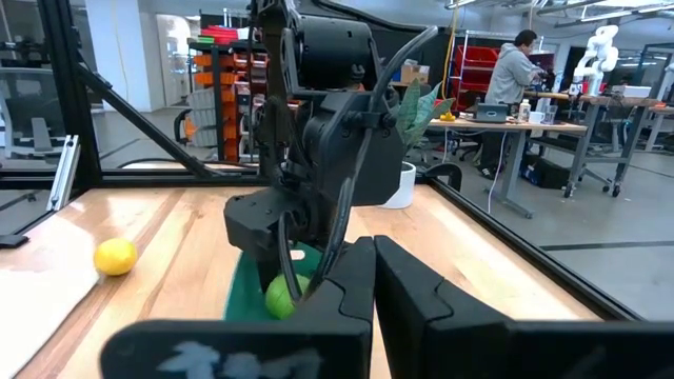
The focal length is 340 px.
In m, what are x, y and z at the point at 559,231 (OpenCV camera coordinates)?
(1.673, 0.307, 2.552)

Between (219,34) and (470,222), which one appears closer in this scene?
(470,222)

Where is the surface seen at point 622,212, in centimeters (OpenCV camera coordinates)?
(250.7, 19.2, 296.9)

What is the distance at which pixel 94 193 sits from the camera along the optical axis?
630 millimetres

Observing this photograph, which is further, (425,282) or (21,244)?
(21,244)

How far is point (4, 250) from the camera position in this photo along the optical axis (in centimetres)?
43.4

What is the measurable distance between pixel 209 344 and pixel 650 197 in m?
4.633

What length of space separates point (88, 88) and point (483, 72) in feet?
12.639

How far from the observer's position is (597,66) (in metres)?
3.105

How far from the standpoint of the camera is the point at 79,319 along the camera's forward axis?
32.8 centimetres

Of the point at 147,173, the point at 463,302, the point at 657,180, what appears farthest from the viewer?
the point at 657,180

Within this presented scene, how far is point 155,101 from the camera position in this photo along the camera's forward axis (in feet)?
14.088

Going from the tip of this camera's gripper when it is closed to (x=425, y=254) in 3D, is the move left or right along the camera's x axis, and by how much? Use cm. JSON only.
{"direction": "right", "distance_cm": 11.5}

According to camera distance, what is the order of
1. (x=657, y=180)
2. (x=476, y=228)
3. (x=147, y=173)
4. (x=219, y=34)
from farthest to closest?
1. (x=657, y=180)
2. (x=219, y=34)
3. (x=147, y=173)
4. (x=476, y=228)

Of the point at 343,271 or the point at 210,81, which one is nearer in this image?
the point at 343,271

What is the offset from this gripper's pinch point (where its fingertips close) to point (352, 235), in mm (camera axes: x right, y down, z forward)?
(11, 52, 425)

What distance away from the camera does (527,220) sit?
105.95 inches

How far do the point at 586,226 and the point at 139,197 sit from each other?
10.079 feet

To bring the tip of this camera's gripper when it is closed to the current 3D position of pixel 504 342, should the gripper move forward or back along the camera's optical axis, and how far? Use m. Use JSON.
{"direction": "back", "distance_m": 0.073}

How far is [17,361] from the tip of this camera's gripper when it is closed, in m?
0.342

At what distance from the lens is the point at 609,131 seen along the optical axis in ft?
11.160

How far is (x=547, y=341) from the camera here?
34 millimetres

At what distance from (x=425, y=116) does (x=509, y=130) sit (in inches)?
82.32

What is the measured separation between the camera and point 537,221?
270.2 cm

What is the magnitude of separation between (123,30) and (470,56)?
3958 mm

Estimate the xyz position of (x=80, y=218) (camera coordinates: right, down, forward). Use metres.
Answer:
(-0.404, 0.044, 0.529)

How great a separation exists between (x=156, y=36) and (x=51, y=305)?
4.735m
